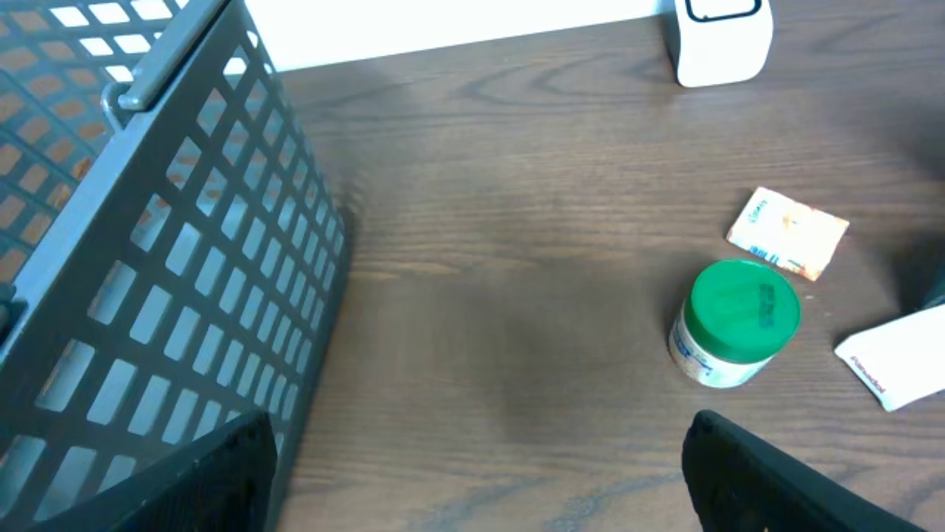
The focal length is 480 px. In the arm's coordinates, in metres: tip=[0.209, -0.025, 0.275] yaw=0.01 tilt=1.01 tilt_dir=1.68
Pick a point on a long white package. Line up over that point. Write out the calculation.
Long white package: at (894, 355)
Where the gripper would land: (533, 525)
Gap right in the image ≈ 0.261 m
Gap up in the image ≈ 0.104 m
Image right, in the arm's axes = (cos(yaw), sin(yaw)) = (cos(0.01), sin(0.01)) = (1.000, 0.010)
Image up, in the arm's axes = (-sin(yaw), cos(yaw)) = (-0.010, 1.000)
Move = gap right * image right + gap up * image up = 0.261 * (1.000, 0.010) + 0.104 * (-0.010, 1.000) = (0.260, 0.107) m
Goal = tip + move = (0.209, -0.025) + (0.260, 0.107) = (0.469, 0.082) m
Length of the move = sqrt(0.260^2 + 0.107^2) = 0.281 m
Lined up already (within 0.02 m)? 0.281 >= 0.02, so no
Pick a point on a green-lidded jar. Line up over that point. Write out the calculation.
Green-lidded jar: at (736, 324)
Where the gripper would land: (533, 525)
Gap right in the image ≈ 0.138 m
Gap up in the image ≈ 0.108 m
Image right, in the arm's axes = (cos(yaw), sin(yaw)) = (cos(0.01), sin(0.01)) = (1.000, 0.010)
Image up, in the arm's axes = (-sin(yaw), cos(yaw)) = (-0.010, 1.000)
Move = gap right * image right + gap up * image up = 0.138 * (1.000, 0.010) + 0.108 * (-0.010, 1.000) = (0.137, 0.109) m
Goal = tip + move = (0.209, -0.025) + (0.137, 0.109) = (0.346, 0.084) m
Length of the move = sqrt(0.137^2 + 0.109^2) = 0.175 m
Lined up already (within 0.02 m)? 0.175 >= 0.02, so no
